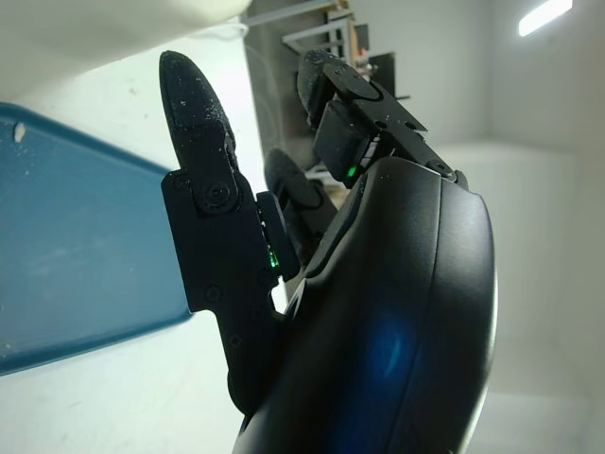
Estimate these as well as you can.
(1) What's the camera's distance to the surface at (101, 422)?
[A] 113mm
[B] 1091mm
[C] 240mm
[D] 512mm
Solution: [C] 240mm
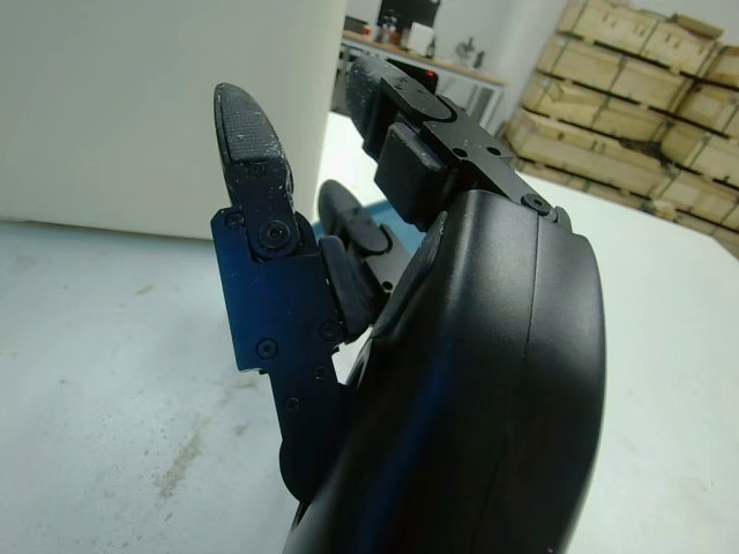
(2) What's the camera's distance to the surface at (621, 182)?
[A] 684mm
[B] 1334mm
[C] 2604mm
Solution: [C] 2604mm
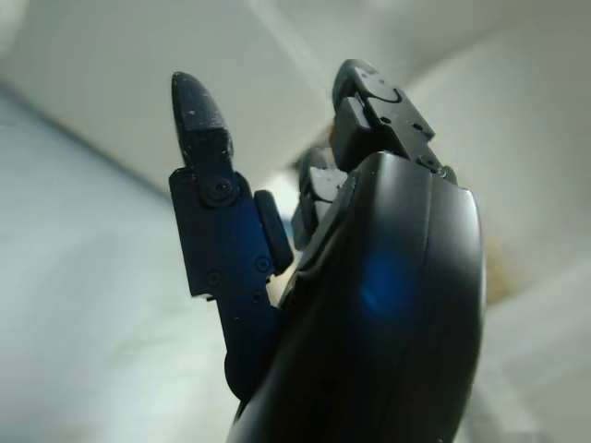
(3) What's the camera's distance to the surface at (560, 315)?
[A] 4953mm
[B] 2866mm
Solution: [B] 2866mm
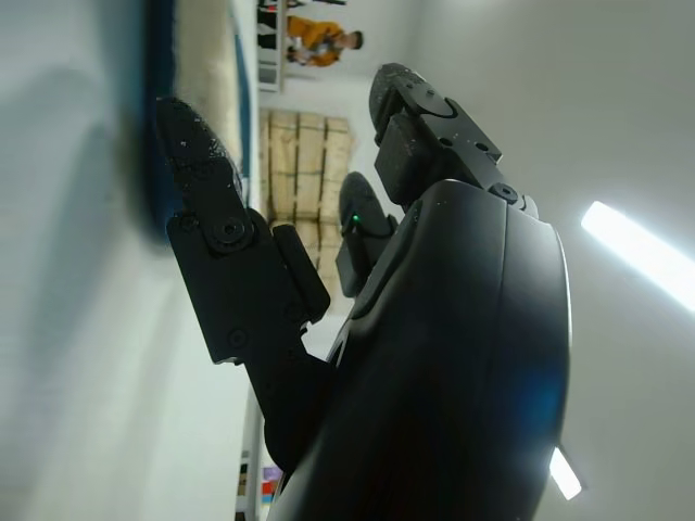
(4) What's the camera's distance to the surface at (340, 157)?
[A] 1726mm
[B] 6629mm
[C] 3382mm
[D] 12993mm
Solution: [C] 3382mm
